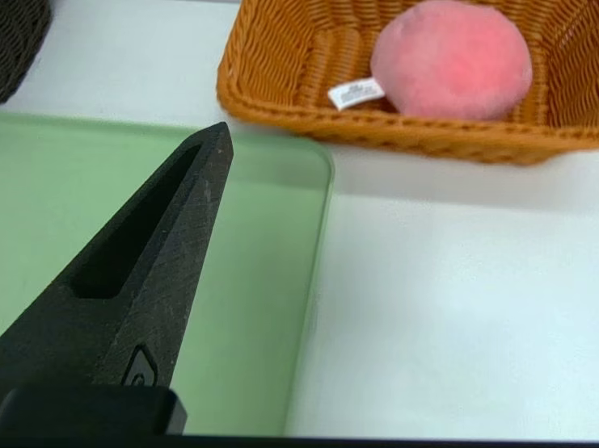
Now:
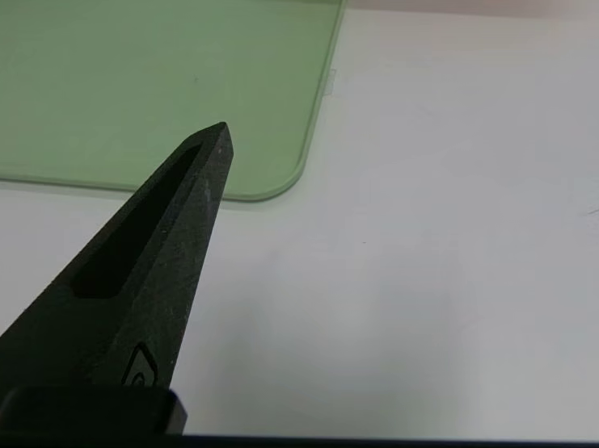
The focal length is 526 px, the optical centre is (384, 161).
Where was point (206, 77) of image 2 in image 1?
hidden
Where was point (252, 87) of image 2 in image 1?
[227, 324]
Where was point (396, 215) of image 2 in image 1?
out of view
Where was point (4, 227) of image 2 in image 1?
out of view
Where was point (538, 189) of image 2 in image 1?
out of view
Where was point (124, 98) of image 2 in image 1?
hidden
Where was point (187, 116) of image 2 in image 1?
hidden
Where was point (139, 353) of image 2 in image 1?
on the gripper
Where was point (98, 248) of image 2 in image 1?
on the gripper
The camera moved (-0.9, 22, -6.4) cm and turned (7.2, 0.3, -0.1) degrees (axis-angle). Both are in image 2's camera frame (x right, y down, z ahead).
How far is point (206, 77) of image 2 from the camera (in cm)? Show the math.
Same point in image 1: hidden, so can't triangulate
Estimated depth ~ 42.4 cm
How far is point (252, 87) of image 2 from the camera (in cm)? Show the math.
Same point in image 1: (227, 324)
Lens distortion: small
Without the rotation = (227, 324) rotated by (-7.2, -0.3, 0.1) degrees = (216, 400)
Shift in y = 400 - 87 = 313 px
Pixels from centre = 400 - 161 = 239 px
Depth = (focal length * move down - pixels from centre * move ahead) / shift = (526 * 22 - 239 * (-6.4)) / 313 = (11572 - (-1529.6)) / 313 = 13101.6 / 313 = 41.9 cm
